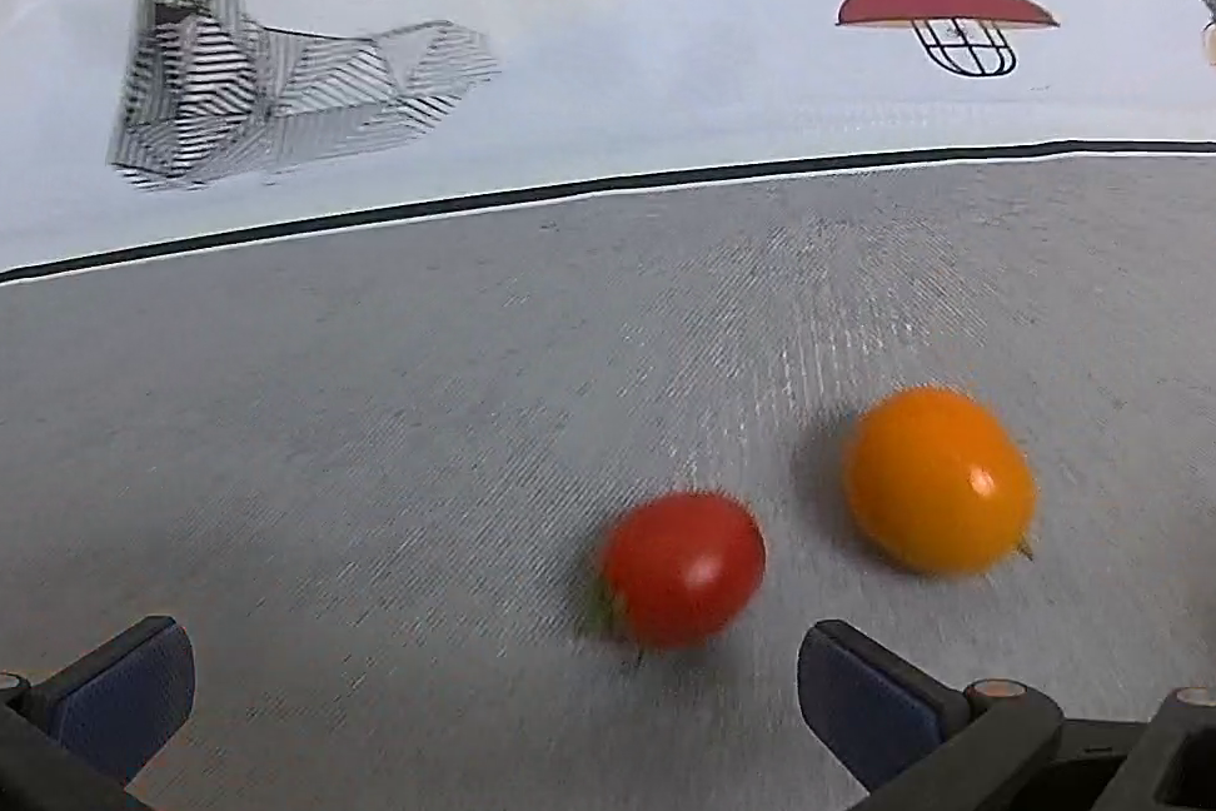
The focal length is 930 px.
How far should the jaws open to grab the red tomato at (683,562) (centimetres)? Round it. Tell me briefly.
Answer:
Maybe 3 cm.
Of the two, the grey cloth at (363,454) and the red tomato at (683,562), which one is farther back? Tell me briefly.
Answer:
It's the grey cloth.
